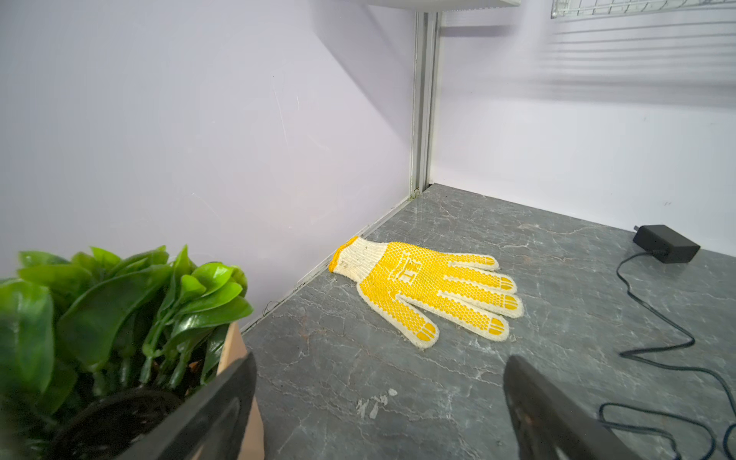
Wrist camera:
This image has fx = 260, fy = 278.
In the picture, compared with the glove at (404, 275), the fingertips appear lower.
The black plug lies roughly 44.9 cm from the fingertips.
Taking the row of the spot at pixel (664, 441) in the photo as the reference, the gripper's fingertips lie above it.
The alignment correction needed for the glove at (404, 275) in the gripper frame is 4.5 cm right and 11.4 cm down.
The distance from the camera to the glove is 33.3 cm.
